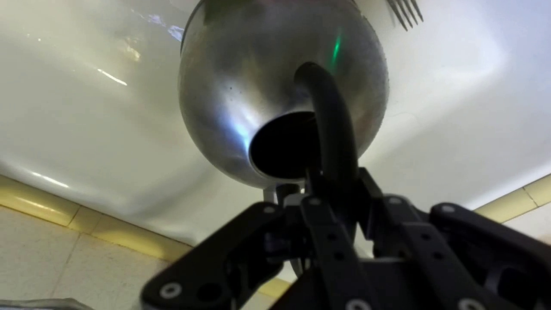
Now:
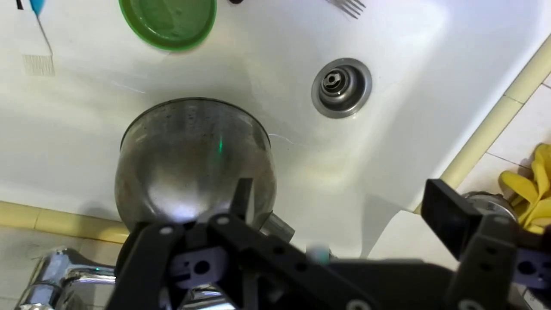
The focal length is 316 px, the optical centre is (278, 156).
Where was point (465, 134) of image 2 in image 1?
hidden
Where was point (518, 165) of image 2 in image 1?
hidden
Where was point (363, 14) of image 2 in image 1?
[415, 27]
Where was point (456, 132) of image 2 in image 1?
hidden
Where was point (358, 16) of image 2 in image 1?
[409, 28]
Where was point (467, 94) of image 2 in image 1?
[484, 168]
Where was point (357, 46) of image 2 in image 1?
[388, 59]
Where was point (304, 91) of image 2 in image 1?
hidden
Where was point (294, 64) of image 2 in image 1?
hidden
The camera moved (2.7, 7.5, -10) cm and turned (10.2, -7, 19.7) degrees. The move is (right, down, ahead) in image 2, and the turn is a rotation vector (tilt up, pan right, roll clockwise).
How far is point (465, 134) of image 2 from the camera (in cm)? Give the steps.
Match in image 1: hidden, so can't triangulate
Depth ~ 45.4 cm
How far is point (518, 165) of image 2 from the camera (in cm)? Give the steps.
Match in image 1: hidden, so can't triangulate
Depth ~ 46.4 cm
